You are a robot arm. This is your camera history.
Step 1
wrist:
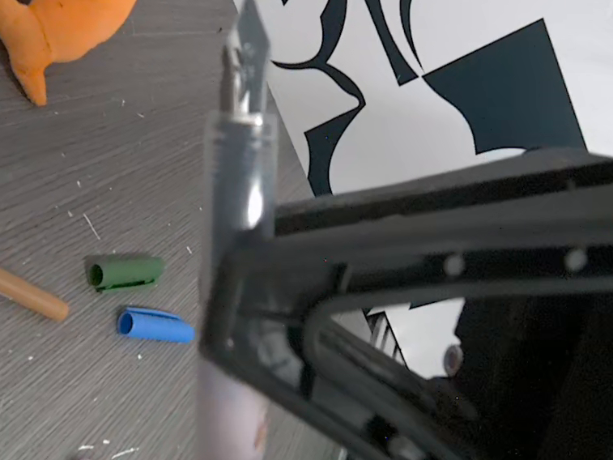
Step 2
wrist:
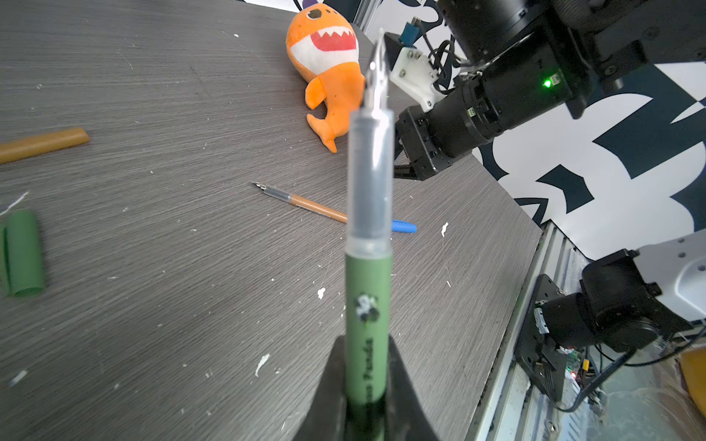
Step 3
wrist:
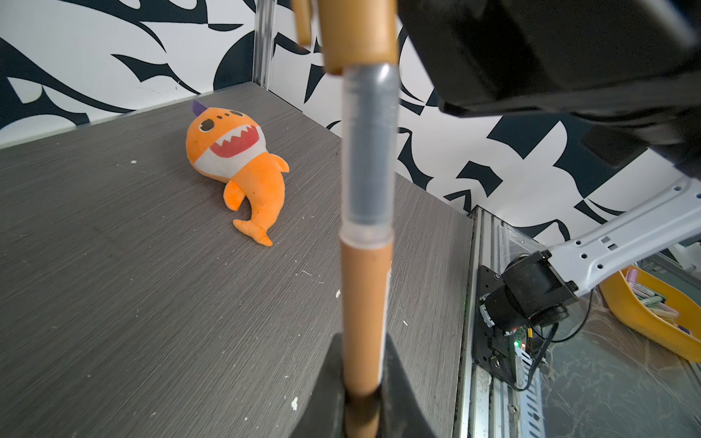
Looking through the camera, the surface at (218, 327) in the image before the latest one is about 20.0cm away.
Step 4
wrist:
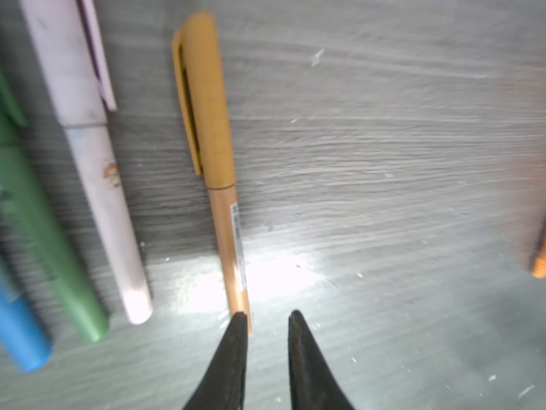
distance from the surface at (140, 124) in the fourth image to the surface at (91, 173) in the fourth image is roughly 2.5cm
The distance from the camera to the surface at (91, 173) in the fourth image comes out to 7.8cm.
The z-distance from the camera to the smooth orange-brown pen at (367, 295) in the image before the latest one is 5.4cm.
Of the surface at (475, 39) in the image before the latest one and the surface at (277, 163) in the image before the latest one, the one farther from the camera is the surface at (277, 163) in the image before the latest one.
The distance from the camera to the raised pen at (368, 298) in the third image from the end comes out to 5.8cm.
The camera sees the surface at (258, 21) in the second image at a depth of 47.0cm.
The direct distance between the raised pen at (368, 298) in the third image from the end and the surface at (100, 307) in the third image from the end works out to 22.6cm.
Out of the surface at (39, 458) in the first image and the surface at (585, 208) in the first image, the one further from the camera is the surface at (39, 458) in the first image.
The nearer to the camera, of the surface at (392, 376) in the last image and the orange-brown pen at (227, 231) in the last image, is the orange-brown pen at (227, 231) in the last image.
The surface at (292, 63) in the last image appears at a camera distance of 10.2cm.
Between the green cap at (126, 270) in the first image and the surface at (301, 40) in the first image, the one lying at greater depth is the surface at (301, 40) in the first image.
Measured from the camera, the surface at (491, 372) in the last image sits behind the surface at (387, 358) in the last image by 7.8cm.
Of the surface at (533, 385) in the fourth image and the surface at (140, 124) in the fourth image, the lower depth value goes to the surface at (140, 124) in the fourth image.
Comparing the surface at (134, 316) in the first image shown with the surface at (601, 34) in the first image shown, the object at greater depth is the surface at (601, 34) in the first image shown.
